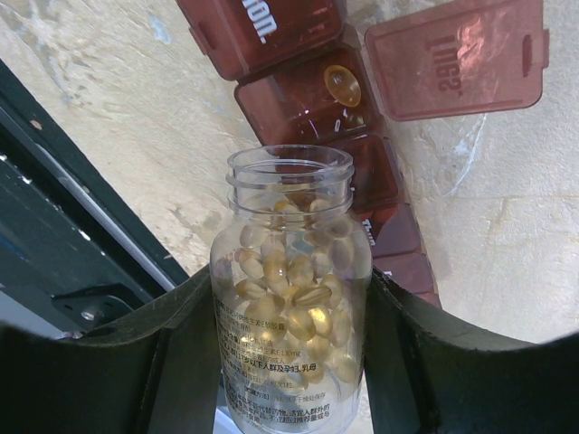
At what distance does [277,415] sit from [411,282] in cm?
8.1

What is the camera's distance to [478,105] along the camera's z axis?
0.085 meters

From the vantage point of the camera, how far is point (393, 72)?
0.090 meters

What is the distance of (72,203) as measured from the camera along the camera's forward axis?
0.201 meters

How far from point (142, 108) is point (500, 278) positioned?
18.5cm

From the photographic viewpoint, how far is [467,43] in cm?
7.7

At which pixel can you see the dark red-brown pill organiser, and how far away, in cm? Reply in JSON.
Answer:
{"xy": [317, 100], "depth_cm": 10.4}

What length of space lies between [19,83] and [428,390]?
202mm

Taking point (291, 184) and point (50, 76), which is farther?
point (50, 76)

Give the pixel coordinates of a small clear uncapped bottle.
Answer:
[291, 299]

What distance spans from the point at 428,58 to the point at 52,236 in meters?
0.225

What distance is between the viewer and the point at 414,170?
14.2 centimetres

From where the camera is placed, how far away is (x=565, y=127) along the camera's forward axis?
0.392ft

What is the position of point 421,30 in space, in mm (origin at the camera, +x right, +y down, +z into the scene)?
(28, -43, 80)

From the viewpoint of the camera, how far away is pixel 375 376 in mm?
109

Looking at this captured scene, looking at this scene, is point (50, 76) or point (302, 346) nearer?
point (302, 346)

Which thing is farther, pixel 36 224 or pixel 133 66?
pixel 36 224

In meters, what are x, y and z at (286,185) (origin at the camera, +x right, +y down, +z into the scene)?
(-0.003, -0.010, 0.094)

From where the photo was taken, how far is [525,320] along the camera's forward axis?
200 millimetres
